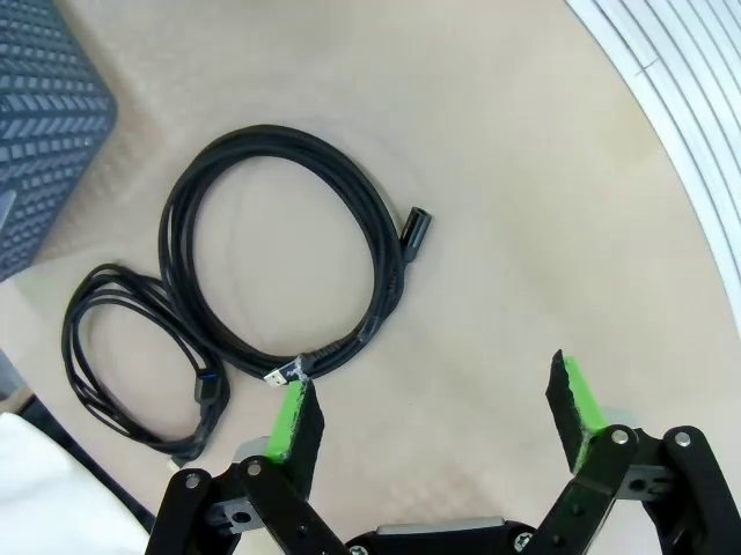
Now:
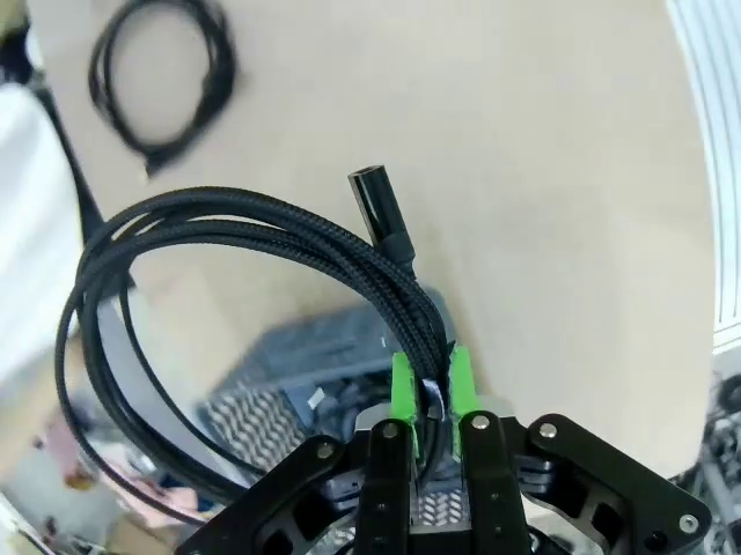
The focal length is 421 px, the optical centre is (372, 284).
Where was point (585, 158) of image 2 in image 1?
[604, 368]
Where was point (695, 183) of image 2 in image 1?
[721, 327]
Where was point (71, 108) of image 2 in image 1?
[67, 418]
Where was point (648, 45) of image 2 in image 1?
[652, 212]
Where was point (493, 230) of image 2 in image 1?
[526, 461]
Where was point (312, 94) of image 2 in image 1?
hidden
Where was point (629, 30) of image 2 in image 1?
[627, 206]
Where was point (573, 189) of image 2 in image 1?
[598, 399]
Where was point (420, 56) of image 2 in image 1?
[401, 336]
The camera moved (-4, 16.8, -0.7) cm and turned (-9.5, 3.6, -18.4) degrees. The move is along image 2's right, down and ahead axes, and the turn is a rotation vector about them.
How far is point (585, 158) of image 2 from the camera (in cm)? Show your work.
Match in image 1: (604, 368)
Lens distortion: too large to triangulate
Depth by eye ~ 30.5 cm
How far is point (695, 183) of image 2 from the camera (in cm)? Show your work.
Match in image 1: (721, 327)
Lens distortion: too large to triangulate
Depth by eye ~ 29.1 cm
